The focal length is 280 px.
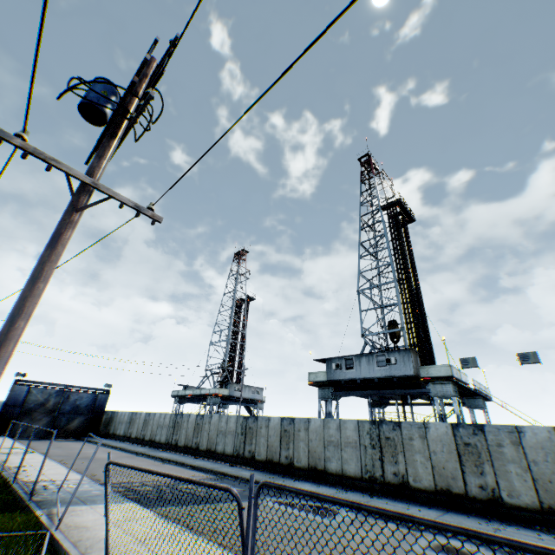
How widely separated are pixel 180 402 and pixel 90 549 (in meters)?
43.1

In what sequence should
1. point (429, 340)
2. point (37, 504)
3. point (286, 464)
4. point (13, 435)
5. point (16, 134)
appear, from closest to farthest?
point (16, 134) < point (37, 504) < point (286, 464) < point (429, 340) < point (13, 435)

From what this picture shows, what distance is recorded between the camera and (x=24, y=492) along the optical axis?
10.7 m

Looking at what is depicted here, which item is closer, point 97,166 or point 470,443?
point 97,166

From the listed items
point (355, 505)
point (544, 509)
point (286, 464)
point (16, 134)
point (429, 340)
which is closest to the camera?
point (355, 505)

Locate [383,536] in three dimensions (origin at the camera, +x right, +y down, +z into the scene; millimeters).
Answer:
(3517, 8570, 9188)

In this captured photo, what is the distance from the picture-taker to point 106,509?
5430 millimetres

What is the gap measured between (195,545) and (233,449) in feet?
53.7

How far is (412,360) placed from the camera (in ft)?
62.4

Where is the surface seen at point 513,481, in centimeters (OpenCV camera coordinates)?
(961, 831, 1129)

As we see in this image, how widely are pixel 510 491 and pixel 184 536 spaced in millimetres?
12638

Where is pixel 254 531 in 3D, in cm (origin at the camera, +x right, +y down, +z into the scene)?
(-30, 329, 360)

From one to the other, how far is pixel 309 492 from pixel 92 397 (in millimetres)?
46929

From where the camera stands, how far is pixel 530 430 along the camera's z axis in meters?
11.5

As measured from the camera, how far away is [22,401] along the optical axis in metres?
33.9

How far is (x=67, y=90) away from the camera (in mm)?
4492

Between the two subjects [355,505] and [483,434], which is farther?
[483,434]

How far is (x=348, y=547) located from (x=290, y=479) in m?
9.90

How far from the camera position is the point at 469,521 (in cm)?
1064

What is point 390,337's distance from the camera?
2689cm

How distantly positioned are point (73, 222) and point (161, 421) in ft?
108

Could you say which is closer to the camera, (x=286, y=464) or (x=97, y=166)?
(x=97, y=166)

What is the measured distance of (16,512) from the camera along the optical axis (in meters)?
8.40
